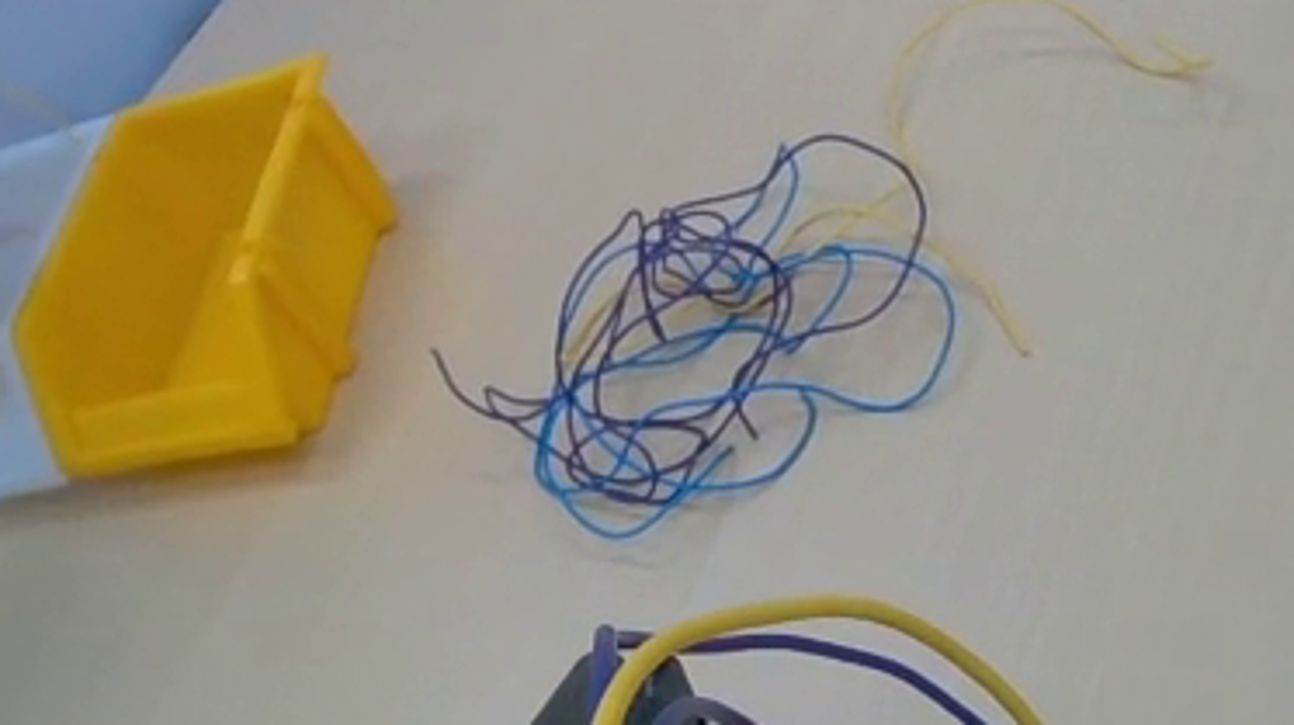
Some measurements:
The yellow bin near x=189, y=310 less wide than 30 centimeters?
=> yes
